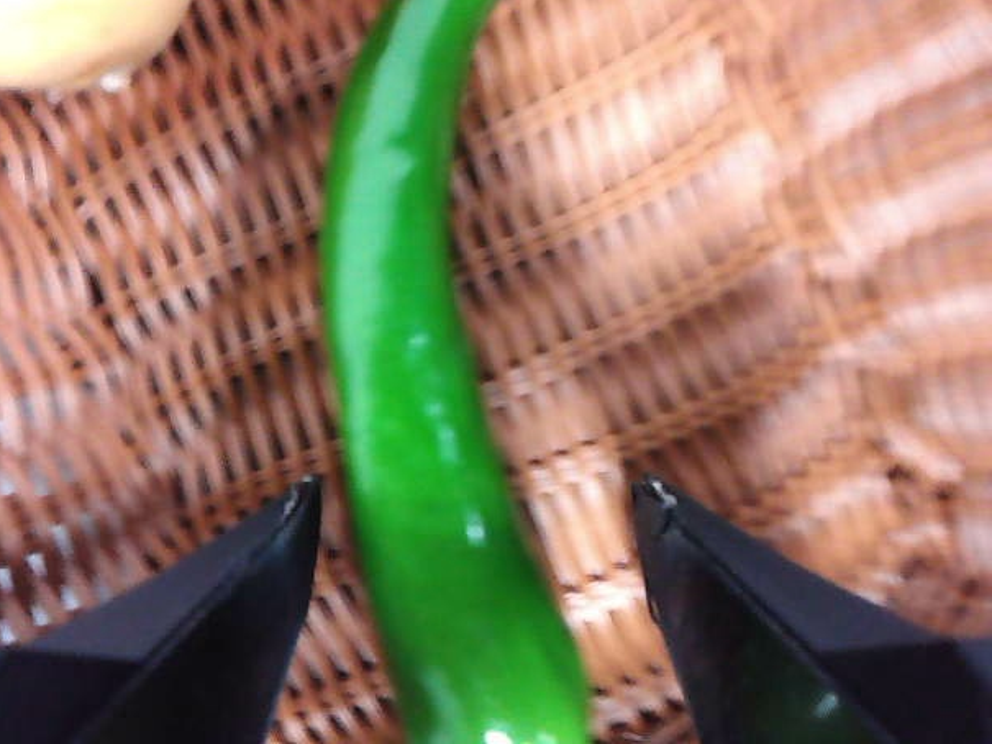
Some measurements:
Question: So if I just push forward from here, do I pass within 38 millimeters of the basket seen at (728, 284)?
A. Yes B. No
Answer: B

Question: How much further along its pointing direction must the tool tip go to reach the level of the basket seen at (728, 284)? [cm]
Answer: 2.2 centimeters

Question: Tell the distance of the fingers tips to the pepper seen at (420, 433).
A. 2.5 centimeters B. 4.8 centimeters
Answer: A

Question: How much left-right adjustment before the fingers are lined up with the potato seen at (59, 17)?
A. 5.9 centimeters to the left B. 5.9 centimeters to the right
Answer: A

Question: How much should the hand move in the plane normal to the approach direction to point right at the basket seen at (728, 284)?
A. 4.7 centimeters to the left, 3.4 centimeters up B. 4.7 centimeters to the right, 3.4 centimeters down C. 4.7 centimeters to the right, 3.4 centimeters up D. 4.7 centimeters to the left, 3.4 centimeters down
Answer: C

